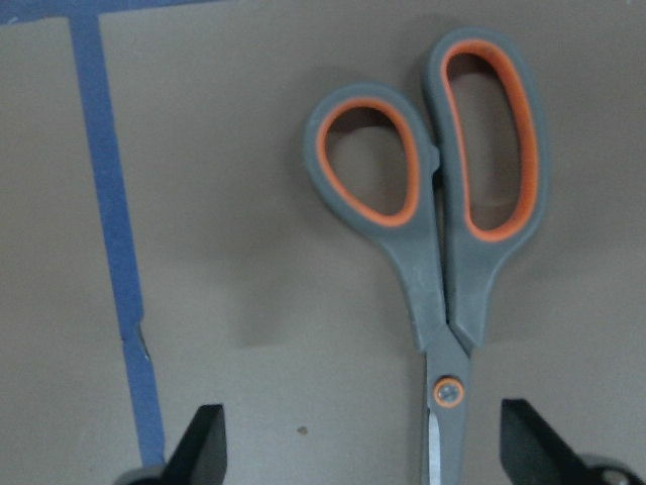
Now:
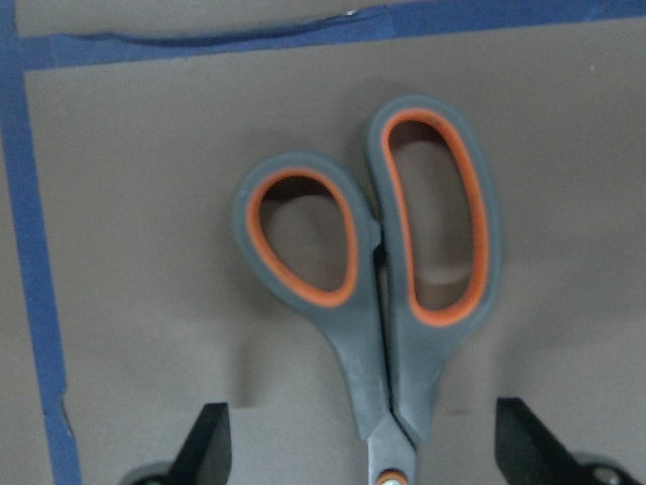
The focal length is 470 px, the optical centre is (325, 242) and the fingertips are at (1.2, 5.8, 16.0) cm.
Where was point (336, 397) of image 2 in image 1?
[395, 313]
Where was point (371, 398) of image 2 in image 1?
[430, 310]
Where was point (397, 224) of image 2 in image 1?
[455, 147]
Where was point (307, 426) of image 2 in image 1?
[368, 343]
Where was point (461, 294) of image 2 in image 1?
[512, 211]
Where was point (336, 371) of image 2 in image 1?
[397, 290]
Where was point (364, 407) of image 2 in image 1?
[424, 318]
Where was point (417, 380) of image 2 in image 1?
[472, 291]
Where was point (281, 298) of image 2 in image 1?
[346, 220]
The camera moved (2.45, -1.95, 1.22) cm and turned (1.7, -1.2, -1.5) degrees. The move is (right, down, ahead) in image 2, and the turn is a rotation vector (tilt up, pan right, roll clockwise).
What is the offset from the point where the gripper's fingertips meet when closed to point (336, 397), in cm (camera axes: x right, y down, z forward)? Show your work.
Match in image 1: (395, 313)
Lens distortion: small
Without the rotation = (395, 313) rotated by (-1.7, 1.2, 1.5) degrees = (403, 330)
Parallax in x = 403 − 336 = 67 px
Pixels from centre = 403 − 325 = 78 px
Depth = (focal length × move right − pixels from centre × move ahead) ÷ parallax = (470 × 2.45 − 78 × 1.22) ÷ 67 = (1151.5 − 95.16) ÷ 67 = 1056.34 ÷ 67 = 15.8 cm
Right of the camera = (x − centre x) × depth ÷ focal length = (336 − 325) × 15.8 ÷ 470 = 0.4 cm
Down from the camera = (y − centre y) × depth ÷ focal length = (397 − 242) × 15.8 ÷ 470 = 5.2 cm
Offset = (right, down, depth) − fingertips = (0.4, 5.2, 15.8) − (1.2, 5.8, 16.0) = (-0.8, -0.6, -0.2) cm
Between the fingers? yes
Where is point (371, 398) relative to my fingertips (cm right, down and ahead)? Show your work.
Match in image 1: (430, 310)
Lens distortion: small
Without the rotation = (430, 310) rotated by (-1.7, 1.2, 1.5) degrees = (439, 328)
Parallax in y = 328 − 398 = -70 px
Pixels from centre = 328 − 242 = 86 px
Depth = (focal length × move down − pixels from centre × move ahead) ÷ parallax = (470 × (-1.95) − 86 × 1.22) ÷ (-70) = (-916.5 − 104.92) ÷ (-70) = -1021.42 ÷ (-70) = 14.6 cm
Right of the camera = (x − centre x) × depth ÷ focal length = (371 − 325) × 14.6 ÷ 470 = 1.4 cm
Down from the camera = (y − centre y) × depth ÷ focal length = (398 − 242) × 14.6 ÷ 470 = 4.8 cm
Offset = (right, down, depth) − fingertips = (1.4, 4.8, 14.6) − (1.2, 5.8, 16.0) = (0.2, -1.0, -1.4) cm
Between the fingers? maybe
